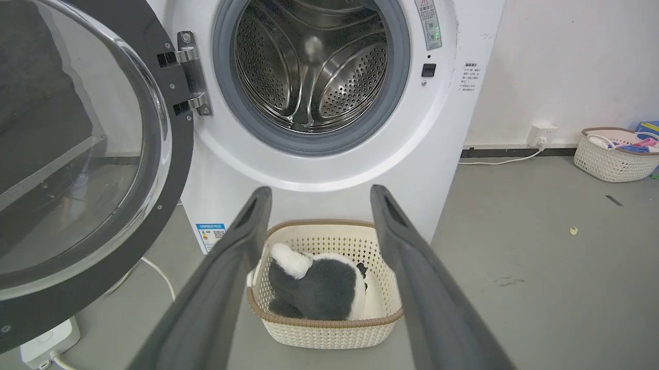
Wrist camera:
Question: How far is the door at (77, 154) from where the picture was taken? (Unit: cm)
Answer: 31.3 cm.

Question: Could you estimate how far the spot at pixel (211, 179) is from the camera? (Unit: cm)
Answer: 53.0 cm.

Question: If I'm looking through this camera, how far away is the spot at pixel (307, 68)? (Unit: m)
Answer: 0.775 m.

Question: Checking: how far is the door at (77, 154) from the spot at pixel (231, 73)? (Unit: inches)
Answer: 9.9 in.

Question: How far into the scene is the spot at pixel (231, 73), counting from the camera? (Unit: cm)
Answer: 43.6 cm.

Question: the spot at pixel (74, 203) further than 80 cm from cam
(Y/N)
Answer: N.

